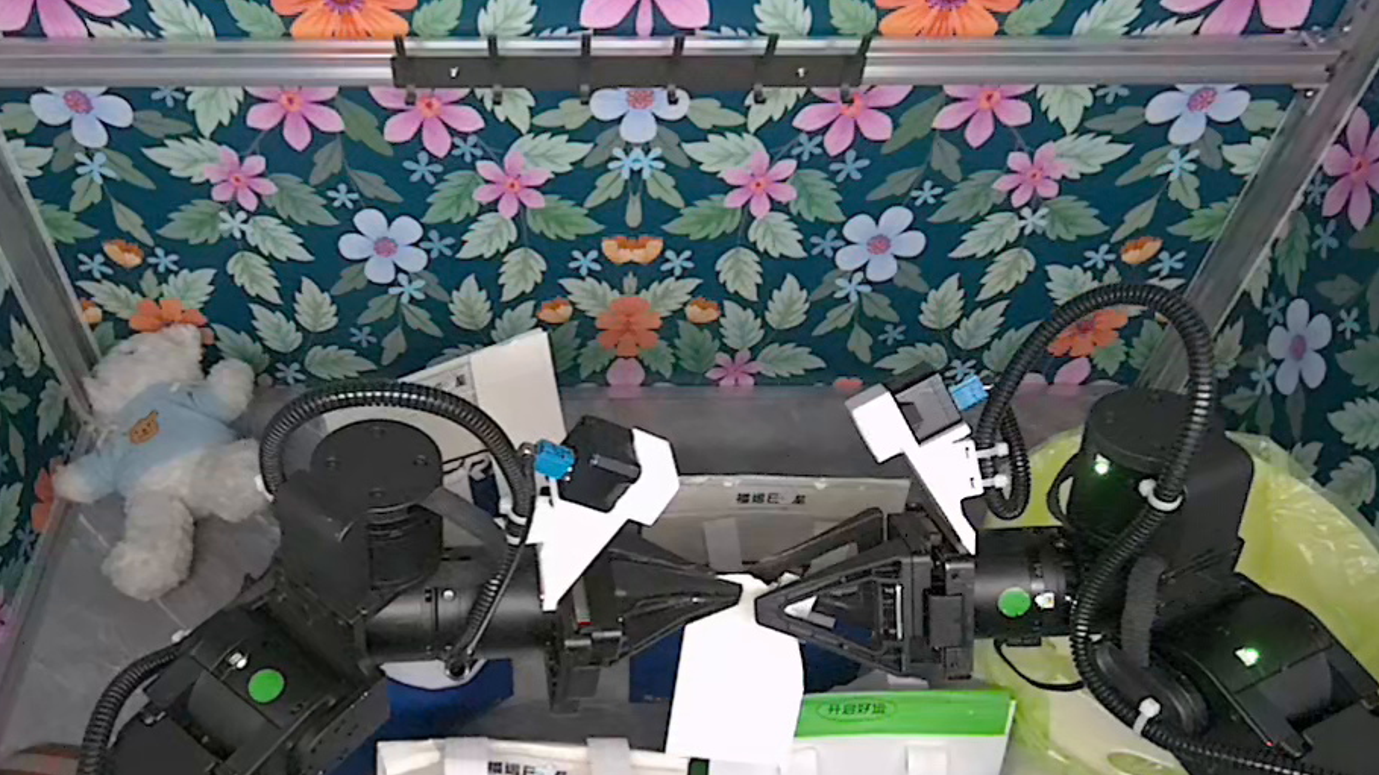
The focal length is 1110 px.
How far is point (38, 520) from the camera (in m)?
1.154
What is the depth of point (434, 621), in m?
0.532
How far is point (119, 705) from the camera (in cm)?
47.3
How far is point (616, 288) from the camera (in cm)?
116.4
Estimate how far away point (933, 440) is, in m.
0.542
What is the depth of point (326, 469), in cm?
47.3
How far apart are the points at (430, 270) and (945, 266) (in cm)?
53.1
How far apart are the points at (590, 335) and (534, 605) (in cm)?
72.7
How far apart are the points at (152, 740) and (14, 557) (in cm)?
76.1
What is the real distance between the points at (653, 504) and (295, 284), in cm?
75.8
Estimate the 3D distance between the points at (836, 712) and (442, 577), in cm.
31.2
